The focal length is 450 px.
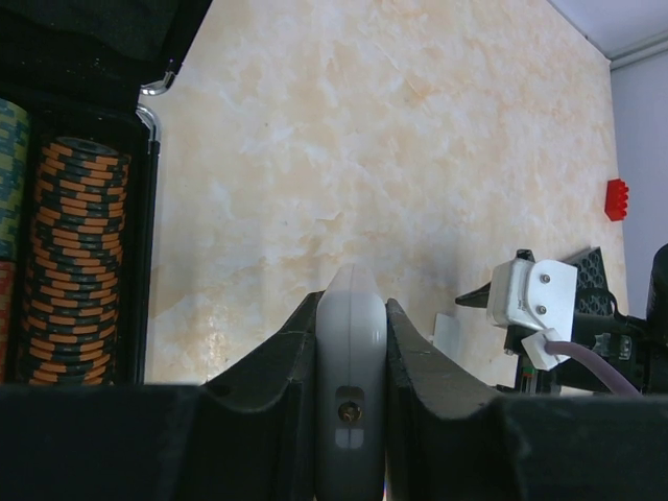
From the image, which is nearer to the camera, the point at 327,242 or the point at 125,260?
the point at 125,260

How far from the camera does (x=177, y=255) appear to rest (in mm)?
281

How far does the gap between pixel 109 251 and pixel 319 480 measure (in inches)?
6.61

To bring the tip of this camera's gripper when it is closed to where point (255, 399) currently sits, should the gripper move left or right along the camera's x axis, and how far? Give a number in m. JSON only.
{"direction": "left", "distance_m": 0.018}

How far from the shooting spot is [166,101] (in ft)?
0.936

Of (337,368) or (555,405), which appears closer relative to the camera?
(555,405)

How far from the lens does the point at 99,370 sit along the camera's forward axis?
0.212 m

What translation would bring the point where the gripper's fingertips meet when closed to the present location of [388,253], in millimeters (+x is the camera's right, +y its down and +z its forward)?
(43, -17, 246)

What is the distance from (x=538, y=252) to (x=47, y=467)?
0.601m

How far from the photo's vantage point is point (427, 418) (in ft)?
0.203

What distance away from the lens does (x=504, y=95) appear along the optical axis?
1.809 feet

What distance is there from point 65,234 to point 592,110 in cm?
79.7

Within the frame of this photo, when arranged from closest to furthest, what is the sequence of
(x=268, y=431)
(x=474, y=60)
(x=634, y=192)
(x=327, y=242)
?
(x=268, y=431) → (x=327, y=242) → (x=474, y=60) → (x=634, y=192)

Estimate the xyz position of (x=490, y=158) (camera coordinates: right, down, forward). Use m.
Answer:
(0.181, -0.107, 0.514)

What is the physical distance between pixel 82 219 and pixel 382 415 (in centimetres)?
17.6

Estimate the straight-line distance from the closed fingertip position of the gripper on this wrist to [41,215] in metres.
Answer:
0.153

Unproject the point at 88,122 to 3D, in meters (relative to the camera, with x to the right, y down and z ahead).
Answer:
(-0.120, -0.063, 0.224)

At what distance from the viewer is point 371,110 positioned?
399 mm

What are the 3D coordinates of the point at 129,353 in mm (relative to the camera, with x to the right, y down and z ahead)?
(-101, 51, 228)

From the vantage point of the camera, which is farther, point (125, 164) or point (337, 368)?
point (125, 164)

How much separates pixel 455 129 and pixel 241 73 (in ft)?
0.820

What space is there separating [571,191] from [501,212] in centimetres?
20.3

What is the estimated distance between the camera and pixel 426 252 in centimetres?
42.7

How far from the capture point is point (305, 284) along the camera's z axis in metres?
0.338

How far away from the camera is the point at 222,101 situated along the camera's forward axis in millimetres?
310

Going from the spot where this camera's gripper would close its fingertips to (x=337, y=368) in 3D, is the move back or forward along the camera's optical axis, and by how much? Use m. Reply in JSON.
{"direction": "back", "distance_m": 0.050}

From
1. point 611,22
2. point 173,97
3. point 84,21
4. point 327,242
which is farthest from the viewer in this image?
point 611,22
